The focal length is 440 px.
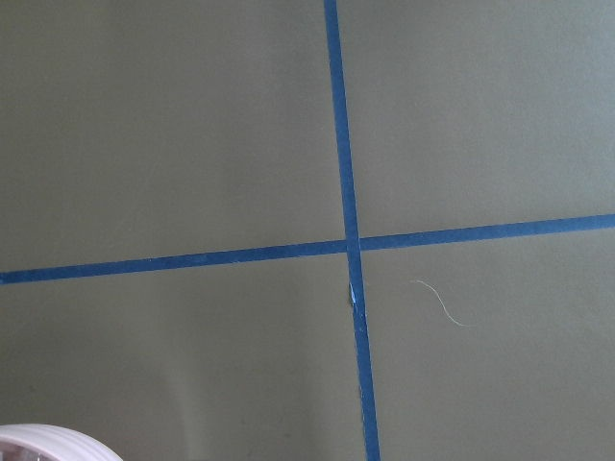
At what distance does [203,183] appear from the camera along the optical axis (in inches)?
14.02

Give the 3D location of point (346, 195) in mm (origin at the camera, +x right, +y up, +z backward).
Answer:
(29, 26, -347)

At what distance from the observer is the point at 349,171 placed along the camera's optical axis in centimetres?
34.9

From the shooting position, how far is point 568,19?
1.134 feet

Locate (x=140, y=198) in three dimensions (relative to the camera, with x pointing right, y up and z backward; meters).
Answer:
(-0.136, 0.025, -0.359)

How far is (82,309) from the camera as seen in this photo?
14.01 inches

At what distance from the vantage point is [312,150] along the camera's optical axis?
35.2cm

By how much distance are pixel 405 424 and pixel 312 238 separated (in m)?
0.16

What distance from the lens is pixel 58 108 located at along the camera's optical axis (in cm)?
36.9

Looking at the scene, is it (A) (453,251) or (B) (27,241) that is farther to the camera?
(B) (27,241)

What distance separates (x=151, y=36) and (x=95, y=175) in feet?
0.41

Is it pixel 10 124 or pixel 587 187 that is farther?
pixel 10 124

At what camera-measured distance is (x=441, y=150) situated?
0.34 meters

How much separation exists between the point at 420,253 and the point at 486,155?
0.300 feet

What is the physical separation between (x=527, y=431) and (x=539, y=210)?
0.538 feet

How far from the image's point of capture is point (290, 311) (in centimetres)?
34.4

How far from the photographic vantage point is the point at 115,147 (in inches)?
14.31

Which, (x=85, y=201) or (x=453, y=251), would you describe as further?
(x=85, y=201)

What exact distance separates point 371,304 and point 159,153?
208 mm

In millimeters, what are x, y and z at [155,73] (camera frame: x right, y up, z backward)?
(-126, 128, -365)

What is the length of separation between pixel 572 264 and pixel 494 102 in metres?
0.14
